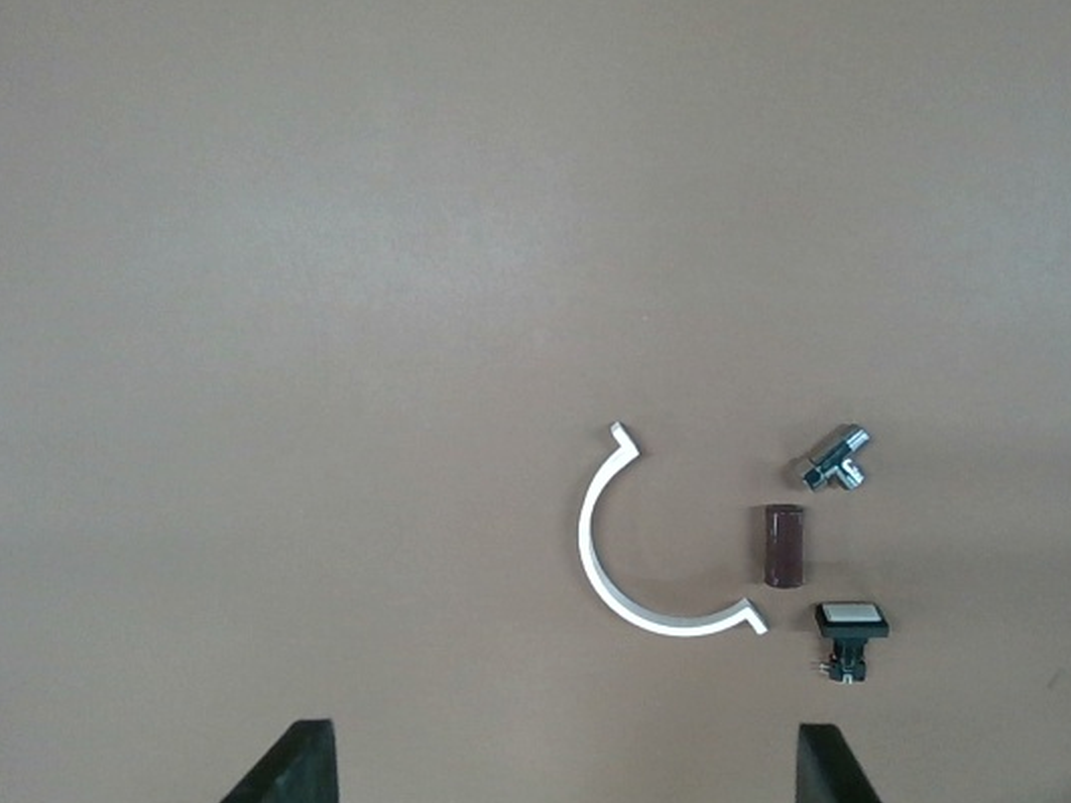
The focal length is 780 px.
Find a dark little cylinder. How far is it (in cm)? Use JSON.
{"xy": [785, 519], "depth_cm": 59.5}
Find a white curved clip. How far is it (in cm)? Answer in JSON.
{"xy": [723, 620], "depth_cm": 61.9}
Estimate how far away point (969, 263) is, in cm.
57.9
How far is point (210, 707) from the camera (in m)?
0.67
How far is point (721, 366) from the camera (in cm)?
60.1
